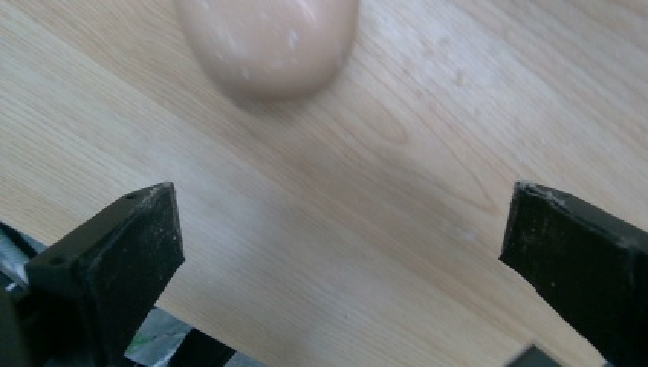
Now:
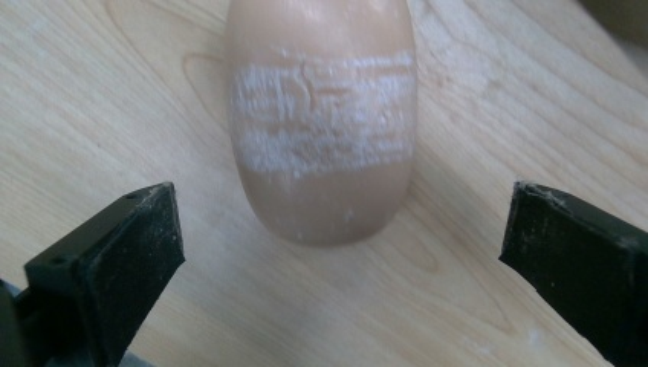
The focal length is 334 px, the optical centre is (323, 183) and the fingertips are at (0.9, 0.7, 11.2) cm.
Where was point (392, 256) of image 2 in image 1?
[354, 125]
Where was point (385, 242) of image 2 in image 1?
[346, 110]
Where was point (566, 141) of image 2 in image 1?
out of view
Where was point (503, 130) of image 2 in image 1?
out of view
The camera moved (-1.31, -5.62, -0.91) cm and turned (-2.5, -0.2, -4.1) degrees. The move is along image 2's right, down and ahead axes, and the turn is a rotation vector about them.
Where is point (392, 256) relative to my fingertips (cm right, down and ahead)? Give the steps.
Same point in image 1: (354, 125)
Lens distortion: small
Corrected for the turn = (354, 125) rotated by (2.5, 0.2, 4.1) degrees = (360, 112)
Parallax in y = 112 − 256 = -144 px
Pixels from centre = 112 − 183 = -71 px
Depth = (focal length × move down − pixels from centre × move ahead) ÷ parallax = (334 × (-5.62) − (-71) × (-0.91)) ÷ (-144) = (-1877.08 − 64.61) ÷ (-144) = -1941.69 ÷ (-144) = 13.5 cm
Right of the camera = (x − centre x) × depth ÷ focal length = (392 − 323) × 13.5 ÷ 334 = 2.8 cm
Down from the camera = (y − centre y) × depth ÷ focal length = (256 − 183) × 13.5 ÷ 334 = 3.0 cm
From the fingertips = (right, down, depth) − fingertips = (2.8, 3.0, 13.5) − (0.9, 0.7, 11.2) = (1.9, 2.3, 2.3) cm
Is that point where the fingertips would close? no
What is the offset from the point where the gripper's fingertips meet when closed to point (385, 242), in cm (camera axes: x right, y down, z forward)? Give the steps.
Same point in image 1: (346, 110)
Lens distortion: small
Corrected for the turn = (346, 110) rotated by (2.5, 0.2, 4.1) degrees = (353, 96)
Parallax in y = 96 − 242 = -146 px
Pixels from centre = 96 − 183 = -87 px
Depth = (focal length × move down − pixels from centre × move ahead) ÷ parallax = (334 × (-5.62) − (-87) × (-0.91)) ÷ (-146) = (-1877.08 − 79.17) ÷ (-146) = -1956.25 ÷ (-146) = 13.4 cm
Right of the camera = (x − centre x) × depth ÷ focal length = (385 − 323) × 13.4 ÷ 334 = 2.5 cm
Down from the camera = (y − centre y) × depth ÷ focal length = (242 − 183) × 13.4 ÷ 334 = 2.4 cm
From the fingertips = (right, down, depth) − fingertips = (2.5, 2.4, 13.4) − (0.9, 0.7, 11.2) = (1.6, 1.7, 2.2) cm
Is that point where the fingertips would close? no
